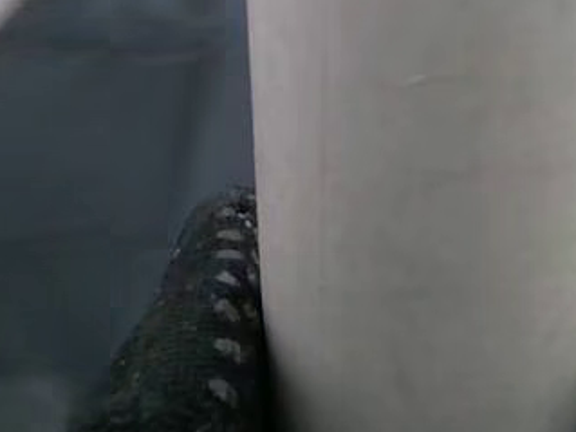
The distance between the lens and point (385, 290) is 6 cm.
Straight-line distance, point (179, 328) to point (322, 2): 3 cm.
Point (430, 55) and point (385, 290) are 2 cm apart.
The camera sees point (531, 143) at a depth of 5 cm.
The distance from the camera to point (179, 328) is 6 cm.
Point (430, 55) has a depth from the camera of 5 cm.
